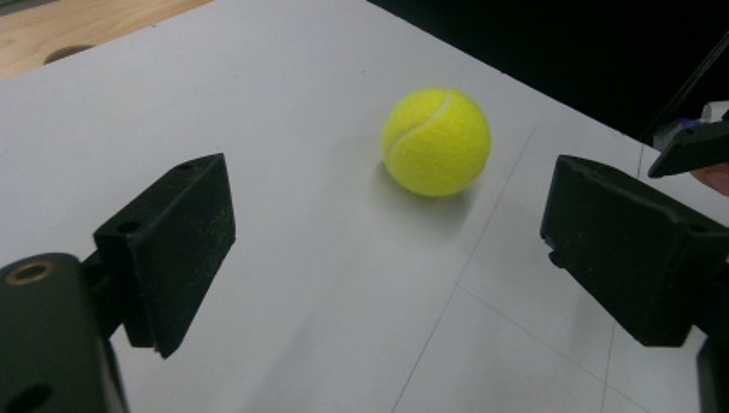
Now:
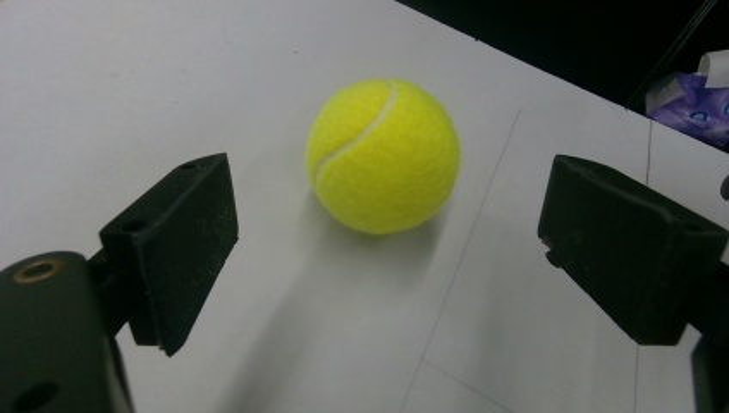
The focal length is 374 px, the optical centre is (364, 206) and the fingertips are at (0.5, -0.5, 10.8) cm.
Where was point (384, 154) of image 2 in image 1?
[442, 133]
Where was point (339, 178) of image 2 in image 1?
[410, 148]
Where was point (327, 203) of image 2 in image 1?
[395, 169]
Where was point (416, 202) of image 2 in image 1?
[461, 169]
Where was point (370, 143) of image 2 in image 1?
[433, 125]
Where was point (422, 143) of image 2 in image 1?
[467, 128]
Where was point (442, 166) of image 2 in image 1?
[480, 145]
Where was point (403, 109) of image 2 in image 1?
[455, 105]
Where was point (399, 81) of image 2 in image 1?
[452, 89]
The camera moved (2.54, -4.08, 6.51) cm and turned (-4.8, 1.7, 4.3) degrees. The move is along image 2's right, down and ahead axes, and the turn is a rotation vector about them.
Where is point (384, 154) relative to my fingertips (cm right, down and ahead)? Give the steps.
In image 1: (442, 133)
Lens distortion: small
Without the rotation = (442, 133) rotated by (4.8, -1.7, -4.3) degrees = (425, 95)
Disparity in y = 95 - 154 = -59 px
Pixels from centre = 95 - 206 = -111 px
Depth = (focal length × move down - pixels from centre × move ahead) / disparity = (374 × (-4.08) - (-111) × 6.51) / (-59) = (-1525.92 - (-722.61)) / (-59) = -803.31 / (-59) = 13.6 cm
Right of the camera = (x - centre x) × depth / focal length = (384 - 364) × 13.6 / 374 = 0.7 cm
Down from the camera = (y - centre y) × depth / focal length = (154 - 206) × 13.6 / 374 = -1.9 cm
Offset = (right, down, depth) - fingertips = (0.7, -1.9, 13.6) - (0.5, -0.5, 10.8) = (0.2, -1.4, 2.8) cm
Between the fingers? no
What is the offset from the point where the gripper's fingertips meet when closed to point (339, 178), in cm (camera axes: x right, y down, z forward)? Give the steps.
In image 1: (410, 148)
Lens distortion: small
Without the rotation = (410, 148) rotated by (4.8, -1.7, -4.3) degrees = (394, 113)
Disparity in y = 113 - 178 = -65 px
Pixels from centre = 113 - 206 = -93 px
Depth = (focal length × move down - pixels from centre × move ahead) / disparity = (374 × (-4.08) - (-93) × 6.51) / (-65) = (-1525.92 - (-605.43)) / (-65) = -920.49 / (-65) = 14.2 cm
Right of the camera = (x - centre x) × depth / focal length = (339 - 364) × 14.2 / 374 = -0.9 cm
Down from the camera = (y - centre y) × depth / focal length = (178 - 206) × 14.2 / 374 = -1.1 cm
Offset = (right, down, depth) - fingertips = (-0.9, -1.1, 14.2) - (0.5, -0.5, 10.8) = (-1.4, -0.6, 3.4) cm
Between the fingers? no
